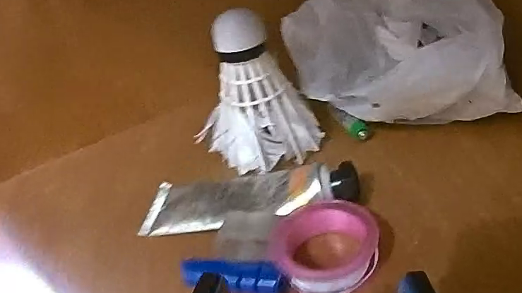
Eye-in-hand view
Prompt: In the real world, how wide is the pink tape roll at (333,217)? Use cm. Round it.
Response: 4cm.

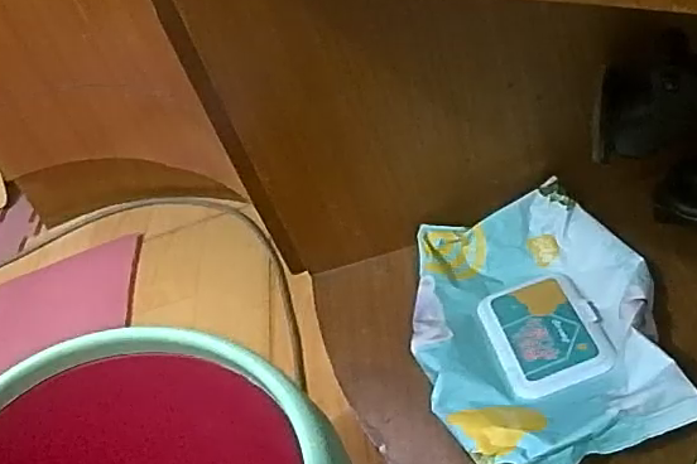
Prompt: In the real world, how wide is the teal wipes pack at (541,359)? Use cm. Round it.
Response: 14cm.

